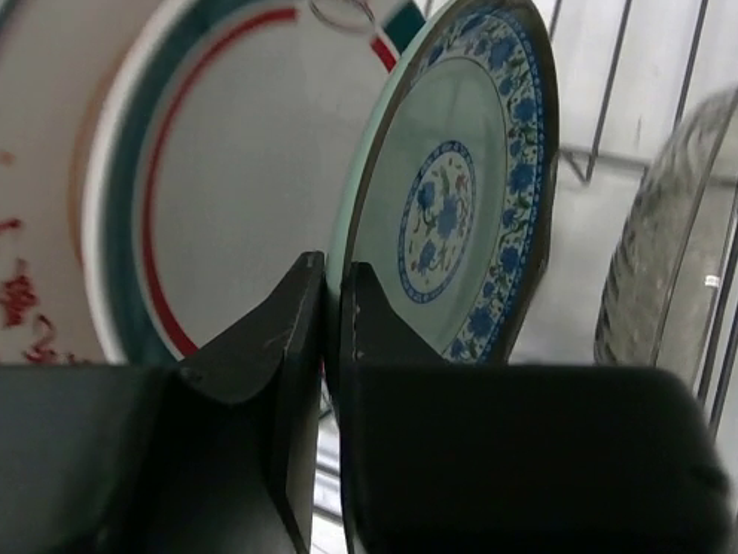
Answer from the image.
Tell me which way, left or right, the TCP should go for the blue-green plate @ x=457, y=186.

Right

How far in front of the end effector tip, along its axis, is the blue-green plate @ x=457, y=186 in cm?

4.3 centimetres

